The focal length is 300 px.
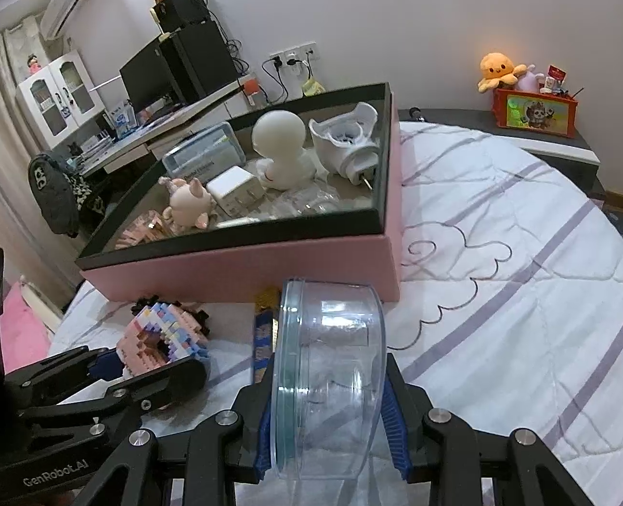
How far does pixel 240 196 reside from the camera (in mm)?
257

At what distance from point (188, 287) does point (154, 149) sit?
126.8 centimetres

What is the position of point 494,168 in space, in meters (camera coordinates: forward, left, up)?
(0.201, -0.146, 0.073)

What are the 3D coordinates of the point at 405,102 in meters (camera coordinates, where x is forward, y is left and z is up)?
(1.152, -0.401, 0.681)

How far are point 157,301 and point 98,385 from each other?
0.087m

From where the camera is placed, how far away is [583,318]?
9.9 cm

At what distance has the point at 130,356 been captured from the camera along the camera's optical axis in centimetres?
14.3

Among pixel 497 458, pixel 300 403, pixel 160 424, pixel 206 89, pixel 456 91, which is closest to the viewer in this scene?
pixel 497 458

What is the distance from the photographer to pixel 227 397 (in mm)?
139

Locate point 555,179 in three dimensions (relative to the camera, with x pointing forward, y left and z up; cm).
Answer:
(17.3, -19.2, 6.6)

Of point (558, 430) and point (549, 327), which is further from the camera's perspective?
point (549, 327)

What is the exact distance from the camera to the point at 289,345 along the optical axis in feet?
0.288

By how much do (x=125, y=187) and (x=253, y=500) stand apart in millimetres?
2028

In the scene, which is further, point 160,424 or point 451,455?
point 160,424

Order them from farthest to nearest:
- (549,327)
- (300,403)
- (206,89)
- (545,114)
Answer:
(206,89), (545,114), (549,327), (300,403)

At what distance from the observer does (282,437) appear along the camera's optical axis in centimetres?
7.6

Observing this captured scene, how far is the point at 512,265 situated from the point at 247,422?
0.151m

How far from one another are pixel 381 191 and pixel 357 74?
4.237 feet

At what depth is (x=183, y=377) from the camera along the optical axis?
0.130m

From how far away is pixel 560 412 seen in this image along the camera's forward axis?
7.7 centimetres

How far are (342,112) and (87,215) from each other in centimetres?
183.5

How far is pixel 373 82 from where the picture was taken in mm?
1148
